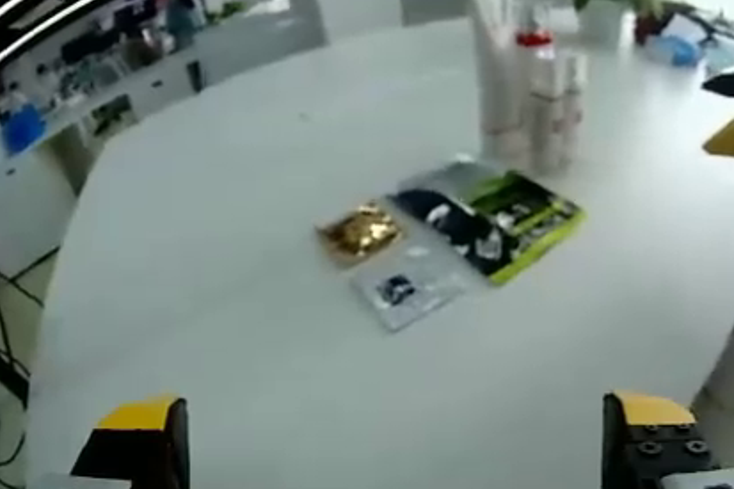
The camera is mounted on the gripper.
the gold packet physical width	6.3 centimeters
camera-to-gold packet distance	32.9 centimeters
